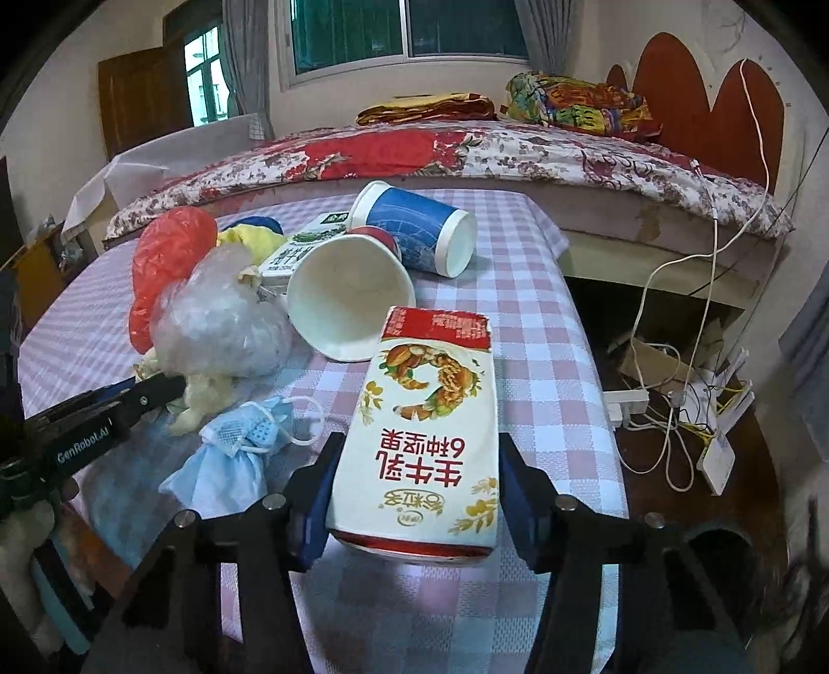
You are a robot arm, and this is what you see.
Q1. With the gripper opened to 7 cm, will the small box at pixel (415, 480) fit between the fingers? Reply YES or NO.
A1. YES

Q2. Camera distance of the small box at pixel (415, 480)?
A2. 9.2 cm

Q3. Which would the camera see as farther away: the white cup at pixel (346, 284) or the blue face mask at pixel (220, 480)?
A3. The white cup

